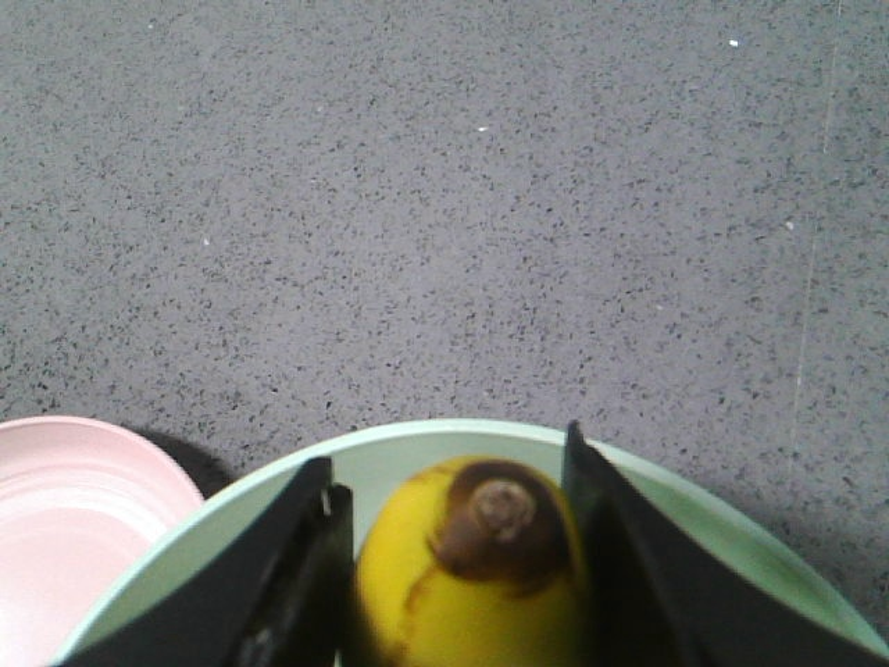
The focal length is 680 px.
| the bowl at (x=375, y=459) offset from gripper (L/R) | left by 2.0 cm |
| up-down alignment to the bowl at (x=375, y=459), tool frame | down by 2.3 cm |
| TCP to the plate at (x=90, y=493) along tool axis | 13.5 cm |
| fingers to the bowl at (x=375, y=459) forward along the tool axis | 5.1 cm |
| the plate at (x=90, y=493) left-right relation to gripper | left |
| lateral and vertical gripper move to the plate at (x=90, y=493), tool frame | left by 14.4 cm, then down by 9.2 cm |
